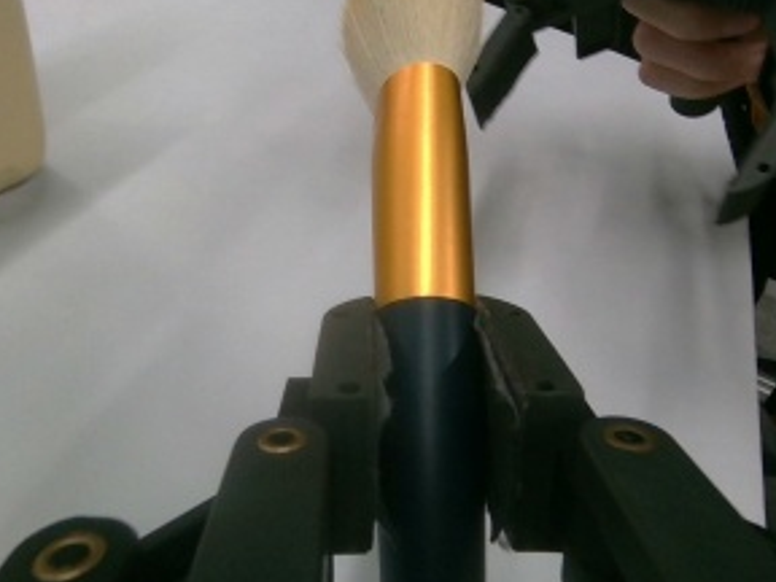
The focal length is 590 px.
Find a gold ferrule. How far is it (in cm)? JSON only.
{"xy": [424, 243], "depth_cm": 8.5}
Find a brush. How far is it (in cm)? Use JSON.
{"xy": [410, 28], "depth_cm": 9.5}
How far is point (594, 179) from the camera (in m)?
0.339
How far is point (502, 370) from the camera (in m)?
0.076
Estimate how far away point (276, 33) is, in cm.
37.3
